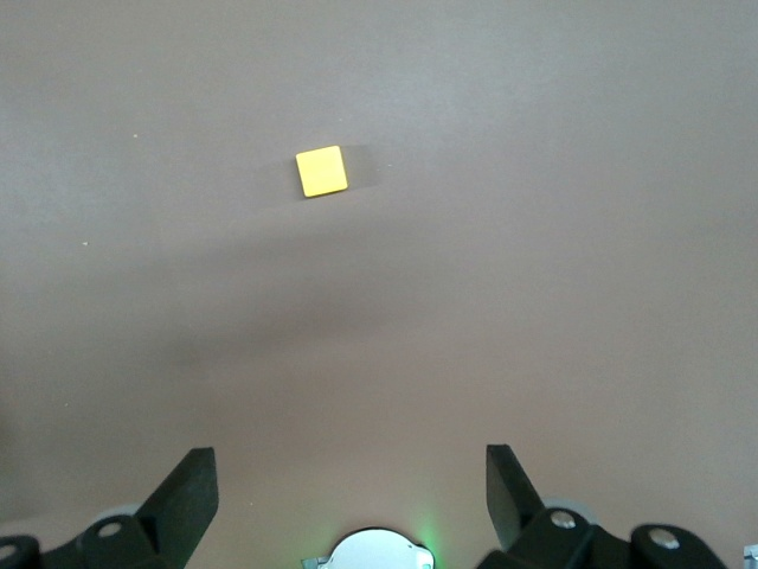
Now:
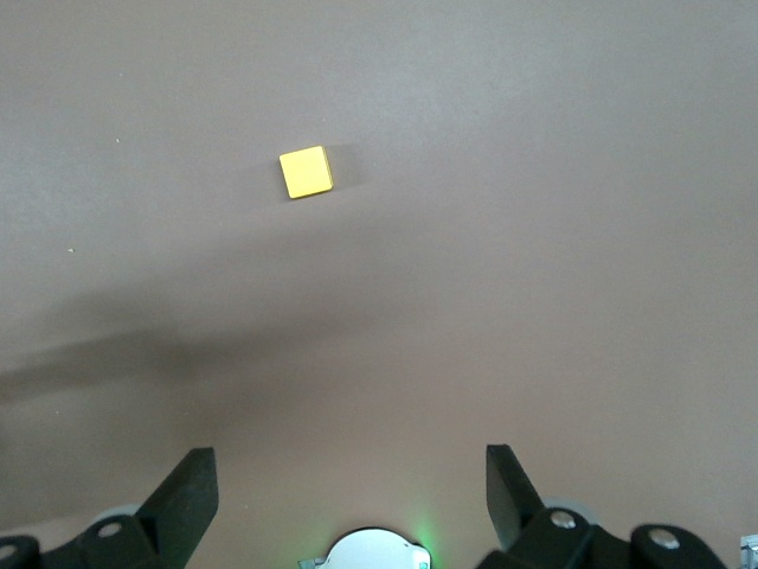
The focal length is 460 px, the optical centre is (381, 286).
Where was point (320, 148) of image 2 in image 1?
[336, 148]
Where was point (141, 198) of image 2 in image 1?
[157, 193]
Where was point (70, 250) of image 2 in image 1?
[84, 243]
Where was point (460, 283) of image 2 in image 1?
[470, 286]
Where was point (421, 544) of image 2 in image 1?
[424, 546]
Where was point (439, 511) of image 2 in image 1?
[444, 513]
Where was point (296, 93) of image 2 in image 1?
[314, 92]
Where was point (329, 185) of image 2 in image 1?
[344, 185]
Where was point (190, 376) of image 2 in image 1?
[199, 372]
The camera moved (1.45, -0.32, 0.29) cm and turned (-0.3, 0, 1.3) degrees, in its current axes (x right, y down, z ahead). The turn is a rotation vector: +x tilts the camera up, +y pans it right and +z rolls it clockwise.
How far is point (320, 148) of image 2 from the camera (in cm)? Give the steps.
In image 1: (336, 148)
Lens distortion: small
Corrected for the turn = (336, 148) rotated by (0.3, 0, -1.3) degrees = (333, 146)
Shift in x = 333 - 320 = 13 px
Pixels from centre = 333 - 381 = -48 px
Depth = (focal length · move right - pixels from centre · move ahead) / shift = (460 · 1.45 - (-48) · 0.29) / 13 = (667 - (-13.92)) / 13 = 680.92 / 13 = 52.4 cm
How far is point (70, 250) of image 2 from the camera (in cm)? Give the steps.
In image 1: (84, 243)
Lens distortion: small
Corrected for the turn = (84, 243) rotated by (0.3, 0, -1.3) degrees = (83, 247)
Shift in x = 83 - 70 = 13 px
Pixels from centre = 83 - 381 = -298 px
Depth = (focal length · move right - pixels from centre · move ahead) / shift = (460 · 1.45 - (-298) · 0.29) / 13 = (667 - (-86.42)) / 13 = 753.42 / 13 = 58.0 cm
